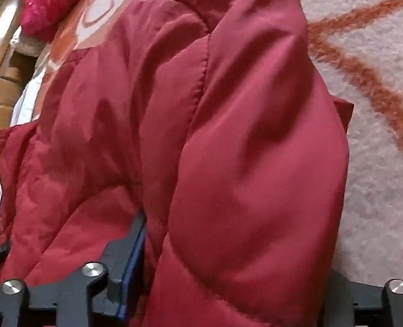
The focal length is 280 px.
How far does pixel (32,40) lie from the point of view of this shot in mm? Approx. 1163 millimeters
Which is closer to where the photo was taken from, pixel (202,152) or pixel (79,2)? Pixel (202,152)
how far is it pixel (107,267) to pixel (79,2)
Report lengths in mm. Approx. 1203 millimeters
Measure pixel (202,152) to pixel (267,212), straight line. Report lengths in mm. Approx. 24 millimeters
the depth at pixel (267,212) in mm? Approx. 67 millimeters
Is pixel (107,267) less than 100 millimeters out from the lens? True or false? True
